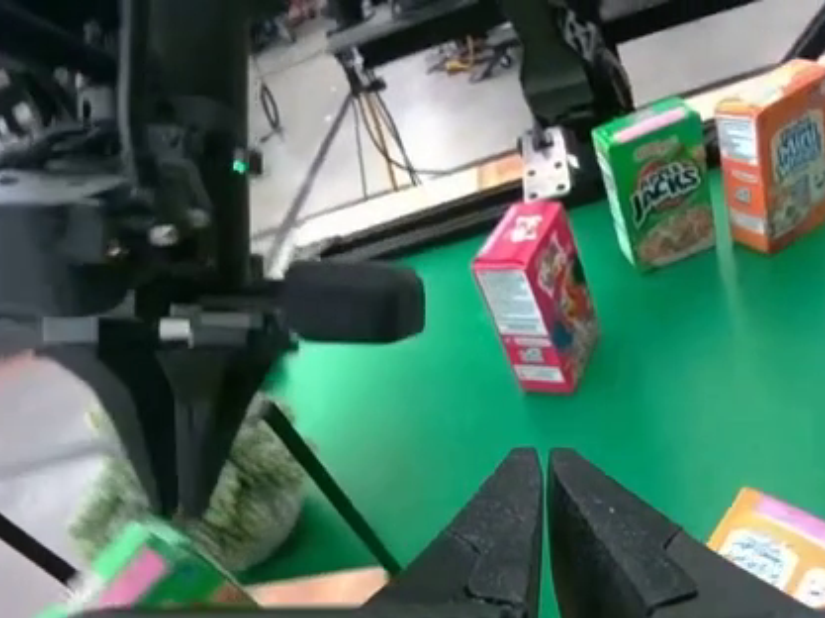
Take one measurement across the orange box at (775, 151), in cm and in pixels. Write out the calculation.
Real span ≈ 13.1 cm
Endpoints: (775, 70), (775, 250)
Span in pixels = 250 − 70 = 180 px
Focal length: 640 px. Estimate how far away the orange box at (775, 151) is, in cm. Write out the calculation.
Depth = focal length × real span / span in pixels = 640 × 13.1 / 180 = 46.6 cm
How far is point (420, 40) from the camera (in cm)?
101.5
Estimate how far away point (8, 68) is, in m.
0.19
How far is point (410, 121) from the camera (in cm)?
355.8
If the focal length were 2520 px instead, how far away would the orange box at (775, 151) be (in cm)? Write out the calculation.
Depth = focal length × real span / span in pixels = 2520 × 13.1 / 180 = 183.4 cm
